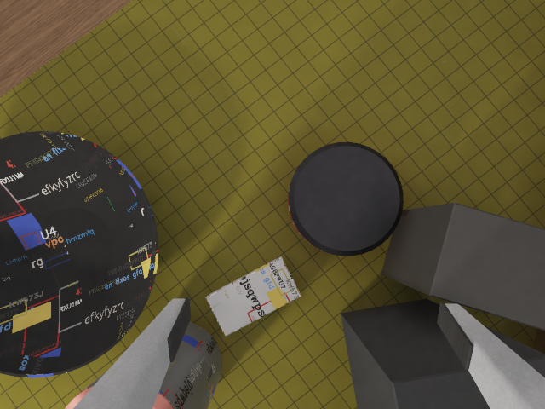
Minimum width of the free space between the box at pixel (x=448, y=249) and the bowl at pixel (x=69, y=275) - 168 millimeters
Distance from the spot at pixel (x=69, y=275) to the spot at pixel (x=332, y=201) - 221 millimeters
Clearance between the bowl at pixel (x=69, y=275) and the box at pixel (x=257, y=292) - 44 millimeters
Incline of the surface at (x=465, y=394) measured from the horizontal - 0°
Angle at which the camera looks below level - 86°
